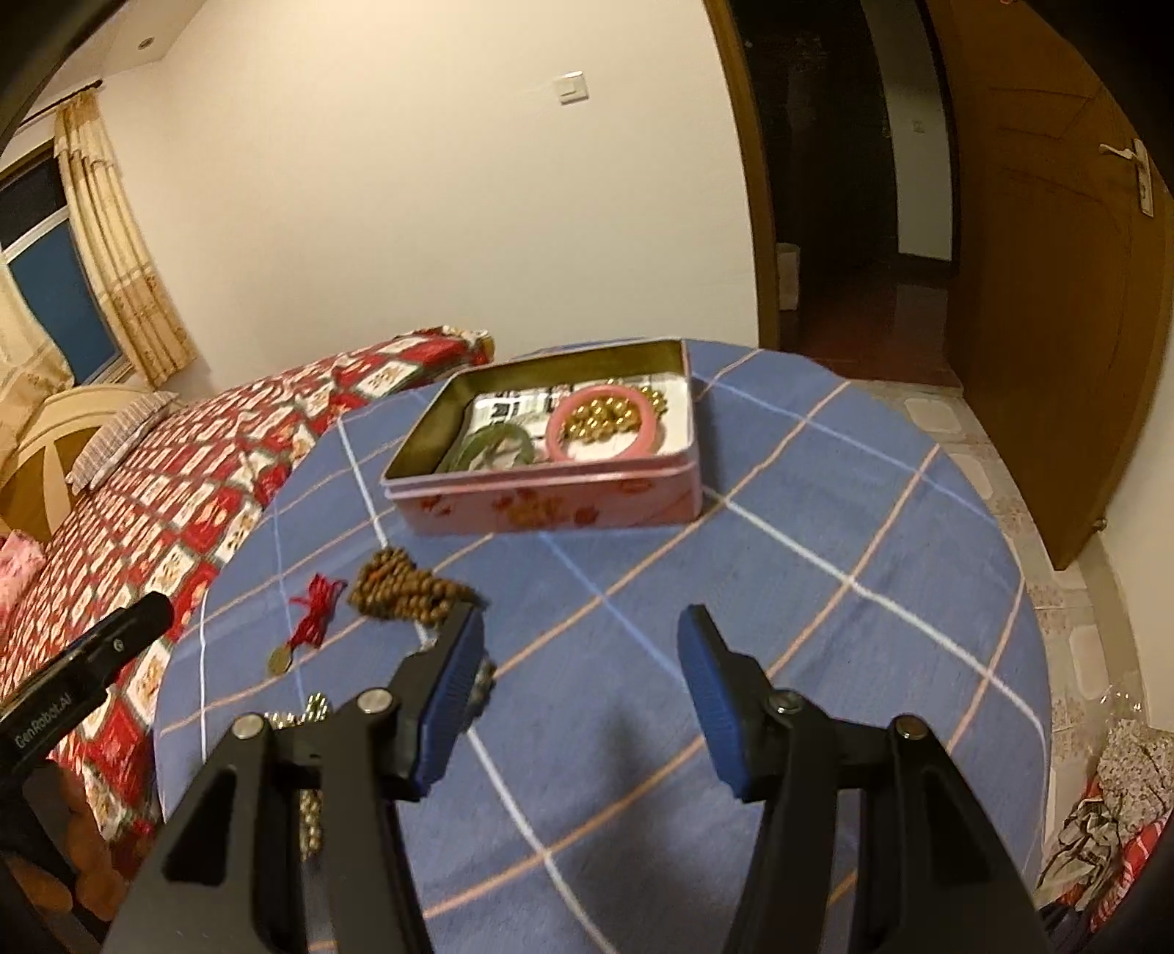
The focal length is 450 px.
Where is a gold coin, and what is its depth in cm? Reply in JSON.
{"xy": [279, 660], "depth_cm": 23.8}
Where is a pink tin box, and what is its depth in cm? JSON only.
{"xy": [637, 492], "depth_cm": 23.6}
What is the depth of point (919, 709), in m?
0.13
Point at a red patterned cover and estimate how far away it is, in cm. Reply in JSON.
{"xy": [189, 494], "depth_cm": 48.2}
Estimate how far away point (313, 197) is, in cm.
127.3
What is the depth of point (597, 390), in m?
0.32
